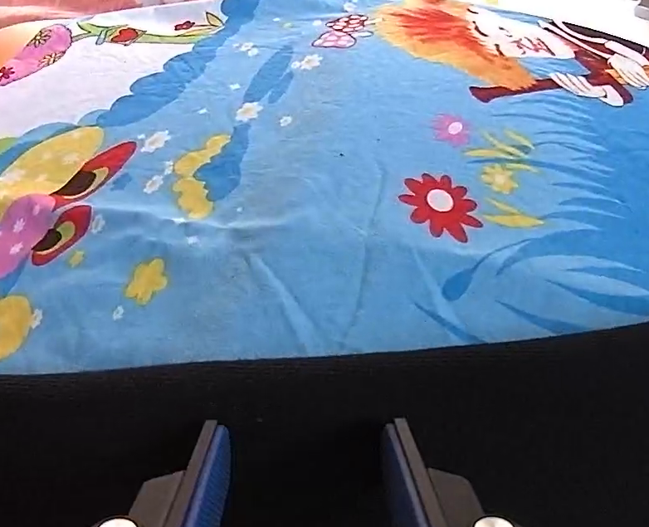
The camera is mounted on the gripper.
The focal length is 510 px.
The image puts pixel (49,63) at a depth of 35.8 cm.
Measured from the camera, the closer of pixel (628,230) and pixel (283,450) is pixel (283,450).
Taking depth into account, pixel (44,187) and pixel (55,153) are 3.3 cm apart.
In this image, the depth of pixel (44,187) is roughly 25.2 cm.
